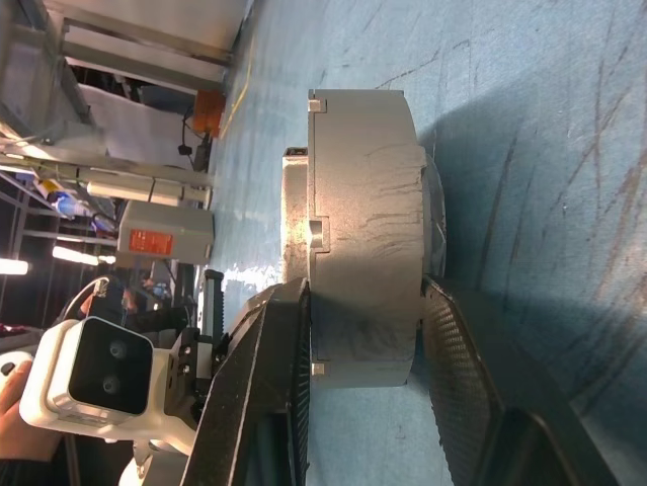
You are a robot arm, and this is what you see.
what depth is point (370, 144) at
98 mm.
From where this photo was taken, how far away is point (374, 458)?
158 mm.
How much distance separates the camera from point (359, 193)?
92 mm.
